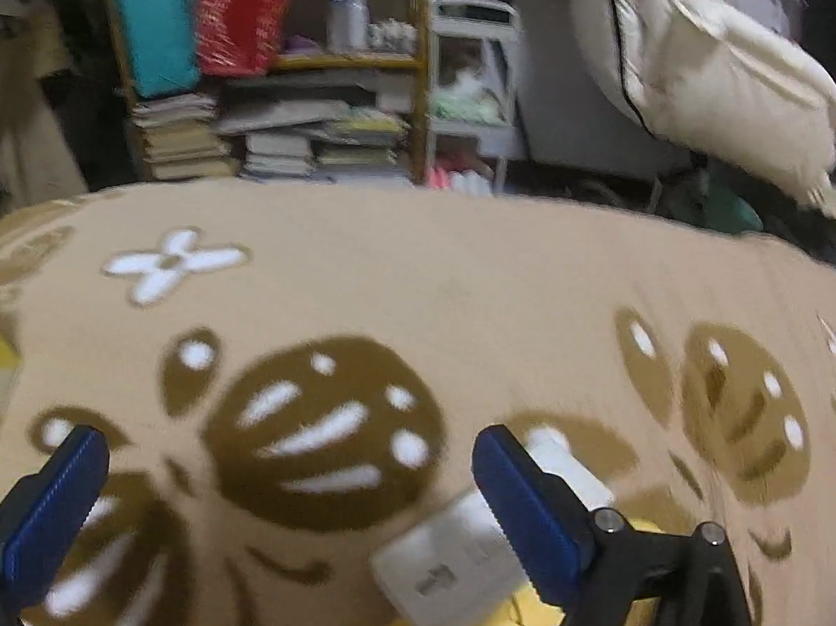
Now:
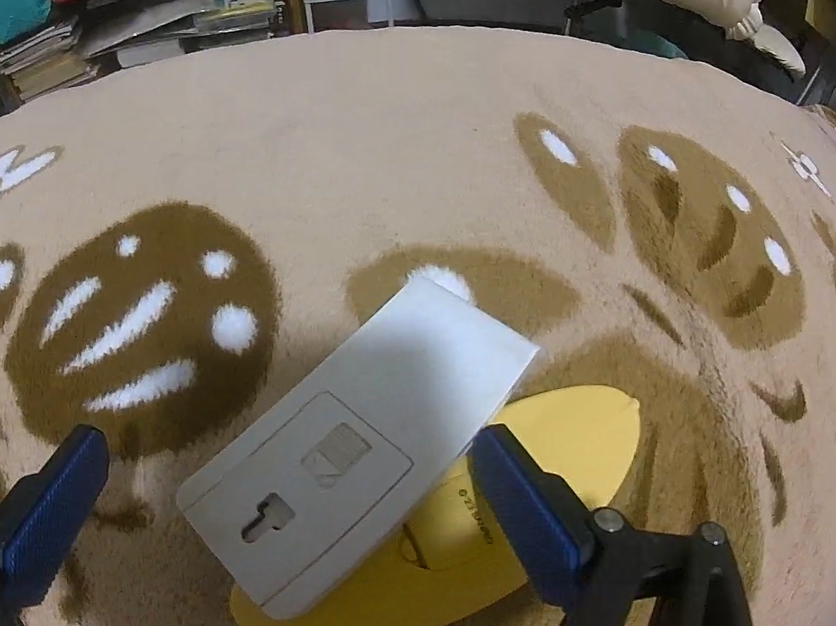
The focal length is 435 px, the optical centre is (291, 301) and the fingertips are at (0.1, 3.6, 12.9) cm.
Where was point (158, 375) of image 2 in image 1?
[348, 474]
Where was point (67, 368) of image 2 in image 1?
[266, 453]
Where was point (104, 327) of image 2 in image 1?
[301, 426]
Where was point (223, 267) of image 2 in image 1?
[403, 401]
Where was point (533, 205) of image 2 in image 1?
[618, 387]
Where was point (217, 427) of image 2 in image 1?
[391, 518]
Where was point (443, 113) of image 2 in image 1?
[565, 300]
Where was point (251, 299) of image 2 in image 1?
[424, 430]
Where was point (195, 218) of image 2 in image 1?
[381, 355]
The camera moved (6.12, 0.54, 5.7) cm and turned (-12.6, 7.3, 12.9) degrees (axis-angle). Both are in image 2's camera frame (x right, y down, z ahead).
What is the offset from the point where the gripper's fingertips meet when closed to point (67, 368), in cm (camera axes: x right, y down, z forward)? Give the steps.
Match in image 1: (266, 453)
Lens distortion: too large to triangulate
Estimated depth: about 15.3 cm
Right of the camera: about -8.8 cm
Down from the camera: about 2.6 cm
From the fingertips = (right, down, depth) - fingertips = (-8.8, 2.6, 15.3) - (0.1, 3.6, 12.9) = (-8.9, -1.0, 2.4) cm
Between the fingers? no
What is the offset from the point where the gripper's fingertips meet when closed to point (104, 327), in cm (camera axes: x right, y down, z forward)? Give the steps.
Match in image 1: (301, 426)
Lens distortion: too large to triangulate
Estimated depth: about 16.1 cm
Right of the camera: about -7.4 cm
Down from the camera: about 1.0 cm
From the fingertips = (right, down, depth) - fingertips = (-7.4, 1.0, 16.1) - (0.1, 3.6, 12.9) = (-7.5, -2.6, 3.2) cm
Between the fingers? no
